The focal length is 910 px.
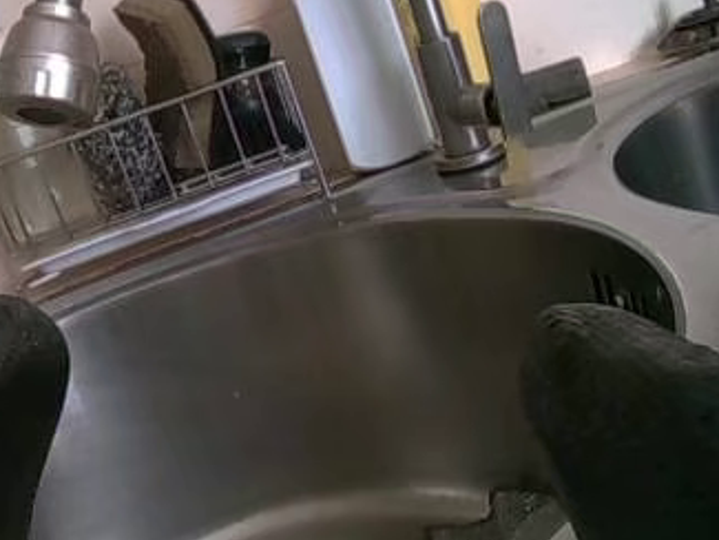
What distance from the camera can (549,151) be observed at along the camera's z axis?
0.483 metres

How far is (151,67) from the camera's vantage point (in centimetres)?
50.5

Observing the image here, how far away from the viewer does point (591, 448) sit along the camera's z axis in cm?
9.2

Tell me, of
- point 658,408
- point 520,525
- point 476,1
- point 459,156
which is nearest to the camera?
point 658,408

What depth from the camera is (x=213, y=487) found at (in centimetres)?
50.0

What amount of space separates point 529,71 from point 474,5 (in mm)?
64

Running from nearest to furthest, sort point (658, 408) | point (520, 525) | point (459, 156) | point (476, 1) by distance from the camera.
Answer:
1. point (658, 408)
2. point (520, 525)
3. point (459, 156)
4. point (476, 1)

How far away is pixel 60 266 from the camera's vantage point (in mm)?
493

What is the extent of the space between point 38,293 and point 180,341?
89 millimetres

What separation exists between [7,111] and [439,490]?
11.74 inches

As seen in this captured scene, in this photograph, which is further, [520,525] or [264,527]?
[264,527]

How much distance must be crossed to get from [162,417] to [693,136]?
327mm

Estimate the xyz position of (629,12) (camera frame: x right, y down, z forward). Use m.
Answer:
(0.179, -0.173, 0.623)

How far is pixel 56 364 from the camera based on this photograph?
0.096 m

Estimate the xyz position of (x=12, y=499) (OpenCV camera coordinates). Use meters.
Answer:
(-0.033, 0.022, 0.084)

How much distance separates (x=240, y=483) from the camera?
0.504m

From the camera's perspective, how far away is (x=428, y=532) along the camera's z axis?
1.575ft

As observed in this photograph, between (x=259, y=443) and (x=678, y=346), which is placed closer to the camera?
(x=678, y=346)

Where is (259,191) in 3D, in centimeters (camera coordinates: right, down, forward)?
(-5.9, -4.5, 52.1)

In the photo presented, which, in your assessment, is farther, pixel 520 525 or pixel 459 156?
pixel 459 156

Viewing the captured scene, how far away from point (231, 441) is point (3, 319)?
0.422 metres

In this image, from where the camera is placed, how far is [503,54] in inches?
17.76

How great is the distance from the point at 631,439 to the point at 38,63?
284 millimetres
